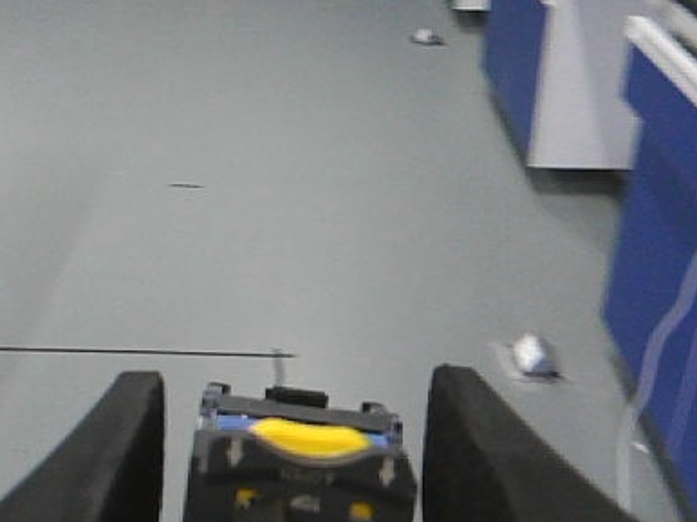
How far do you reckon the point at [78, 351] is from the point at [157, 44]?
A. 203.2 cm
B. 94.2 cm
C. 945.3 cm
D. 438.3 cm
A. 203.2 cm
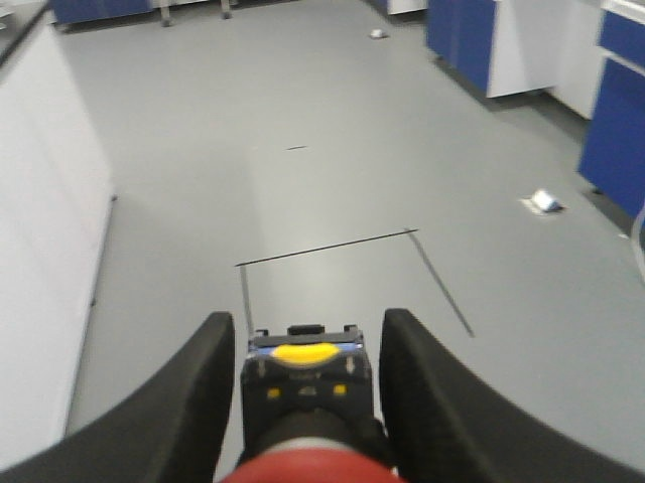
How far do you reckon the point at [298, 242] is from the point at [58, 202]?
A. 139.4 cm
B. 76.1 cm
B. 76.1 cm
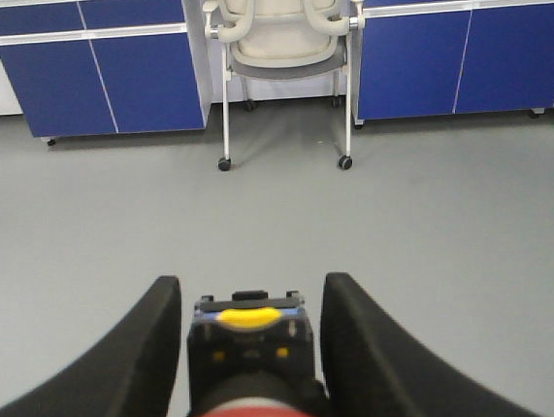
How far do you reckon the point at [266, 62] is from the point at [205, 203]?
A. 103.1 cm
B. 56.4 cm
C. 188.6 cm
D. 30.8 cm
B. 56.4 cm
